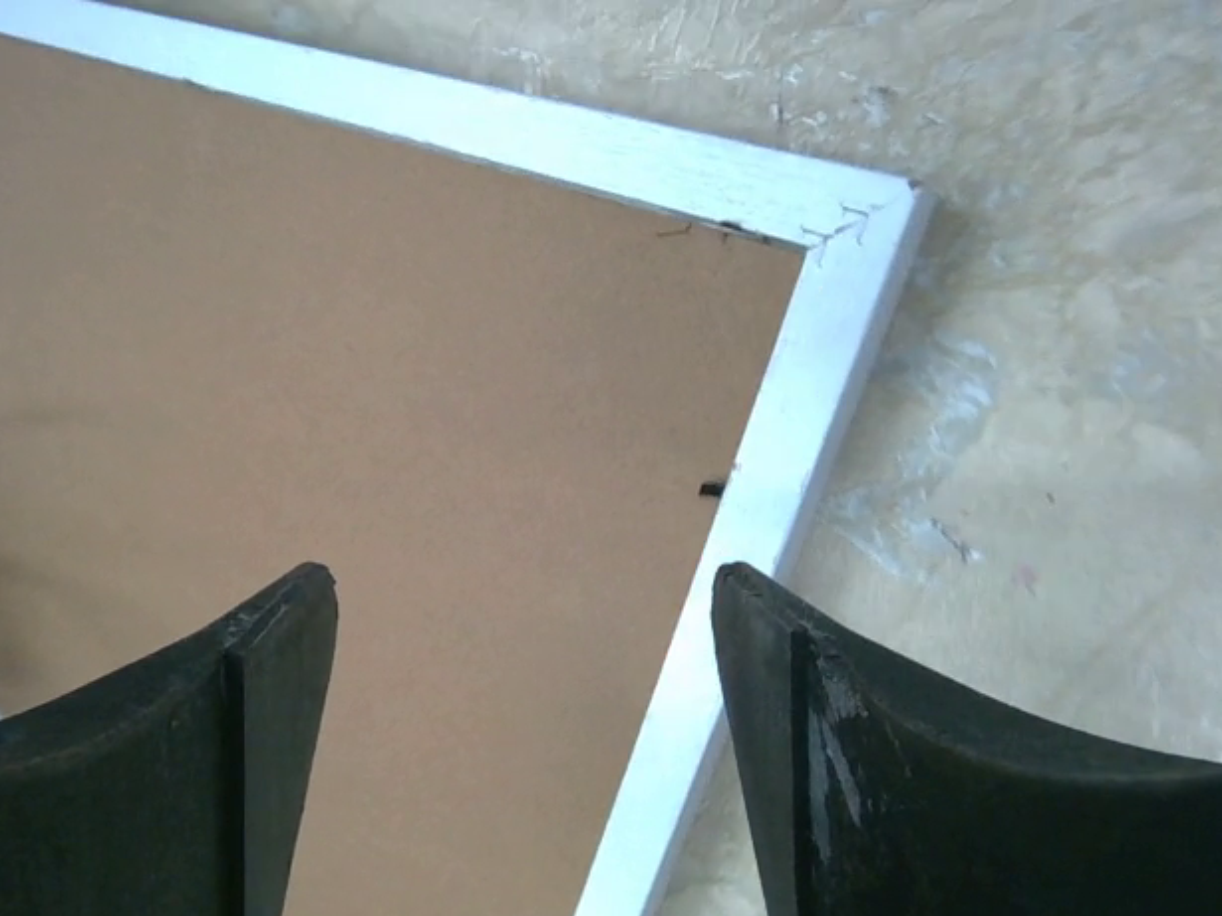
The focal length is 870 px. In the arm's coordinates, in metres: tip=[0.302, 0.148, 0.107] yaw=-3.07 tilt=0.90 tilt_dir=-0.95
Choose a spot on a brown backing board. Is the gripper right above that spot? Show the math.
Brown backing board: at (285, 342)
Where the gripper would land: (713, 505)
Offset right in the picture ≈ -0.156 m
Offset up in the picture ≈ 0.041 m
Picture right, in the arm's axes = (cos(yaw), sin(yaw)) = (cos(-3.07), sin(-3.07)) = (-0.997, -0.072)
Picture up, in the arm's axes = (-sin(yaw), cos(yaw)) = (0.072, -0.997)
Move = offset right * picture right + offset up * picture up = -0.156 * (-0.997, -0.072) + 0.041 * (0.072, -0.997) = (0.158, -0.030) m
New position = tip + move = (0.302, 0.148) + (0.158, -0.030) = (0.460, 0.118) m
Length of the move = sqrt(0.158^2 + (-0.030)^2) = 0.161 m
Lined up (within 0.02 m)? 0.161 >= 0.02, so no
